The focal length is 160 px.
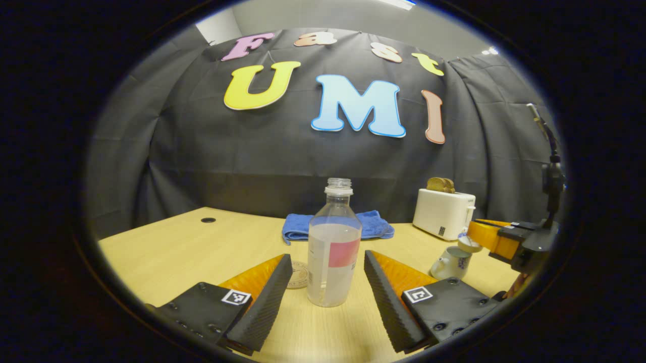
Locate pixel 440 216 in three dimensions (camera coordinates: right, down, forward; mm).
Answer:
(400, 123, 437)

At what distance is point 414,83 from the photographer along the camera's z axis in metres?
0.583

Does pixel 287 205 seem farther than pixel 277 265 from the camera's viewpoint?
Yes

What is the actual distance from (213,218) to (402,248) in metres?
0.699

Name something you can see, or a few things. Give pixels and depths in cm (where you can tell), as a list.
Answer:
- teapot lid (472, 244)
- worktop (166, 251)
- coaster (297, 275): 26.2 cm
- water bottle (333, 251)

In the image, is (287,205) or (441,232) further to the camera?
(287,205)

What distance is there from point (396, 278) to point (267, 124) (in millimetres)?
686

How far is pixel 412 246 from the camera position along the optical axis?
396 mm

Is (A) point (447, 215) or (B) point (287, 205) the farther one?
(B) point (287, 205)

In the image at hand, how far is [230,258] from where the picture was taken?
0.286 meters

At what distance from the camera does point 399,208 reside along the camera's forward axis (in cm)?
63.0

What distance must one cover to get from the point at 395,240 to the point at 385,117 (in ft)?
1.780

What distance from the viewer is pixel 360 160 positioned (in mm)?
609

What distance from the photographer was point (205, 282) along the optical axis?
0.591 ft

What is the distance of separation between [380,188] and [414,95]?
564 mm

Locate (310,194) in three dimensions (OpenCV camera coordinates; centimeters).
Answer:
(-5.1, 4.3, 61.8)

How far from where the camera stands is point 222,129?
59.9 cm

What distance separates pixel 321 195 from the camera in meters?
0.618
